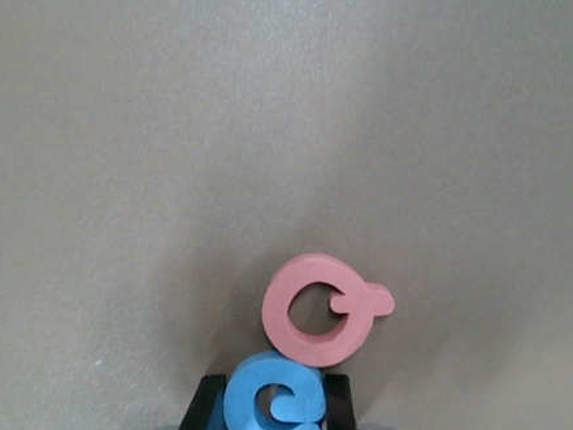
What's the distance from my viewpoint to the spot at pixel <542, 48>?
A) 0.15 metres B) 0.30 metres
A
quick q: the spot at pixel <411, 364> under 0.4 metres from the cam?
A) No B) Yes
B
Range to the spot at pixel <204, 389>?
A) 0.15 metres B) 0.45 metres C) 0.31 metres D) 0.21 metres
A
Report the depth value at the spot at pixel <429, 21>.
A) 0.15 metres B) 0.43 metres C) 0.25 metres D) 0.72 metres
A
